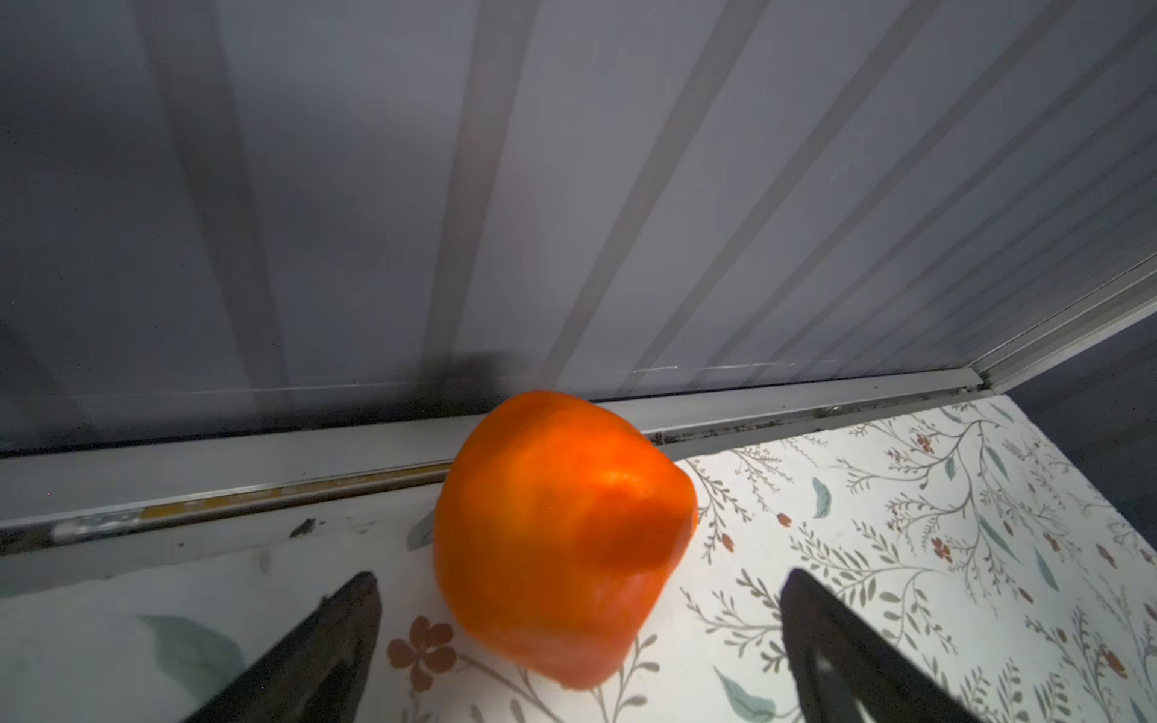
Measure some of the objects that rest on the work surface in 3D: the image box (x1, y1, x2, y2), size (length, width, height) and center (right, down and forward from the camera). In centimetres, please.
- orange bell pepper: [433, 392, 697, 689]; [6.3, 5.2, 7.1]; [-1.3, 5.1, 12.2] cm

